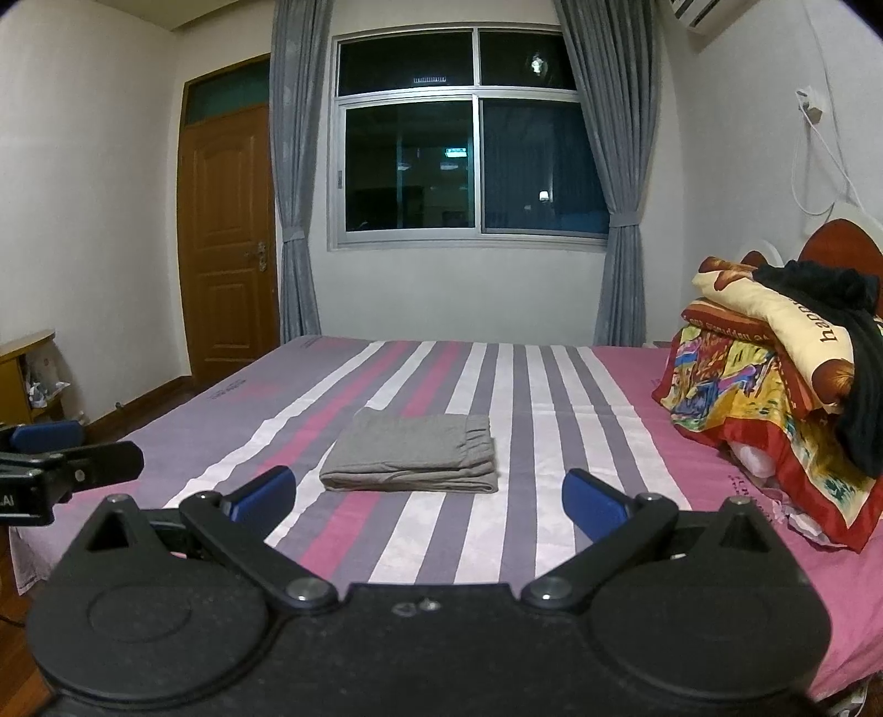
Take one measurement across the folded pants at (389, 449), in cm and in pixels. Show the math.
True span ≈ 30.1 cm
Edges: (331, 448), (495, 452)
Apparent span = √((495 − 331)² + (452 − 448)²) = 164 px
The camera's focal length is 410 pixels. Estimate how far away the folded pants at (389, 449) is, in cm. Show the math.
Depth = focal length × true span ÷ apparent span = 410 × 30.1 ÷ 164 = 75.2 cm
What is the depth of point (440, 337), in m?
2.254
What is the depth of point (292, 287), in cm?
212.9
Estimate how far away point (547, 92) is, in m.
1.817
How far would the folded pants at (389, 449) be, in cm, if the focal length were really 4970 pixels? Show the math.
Depth = focal length × true span ÷ apparent span = 4970 × 30.1 ÷ 164 = 912.2 cm
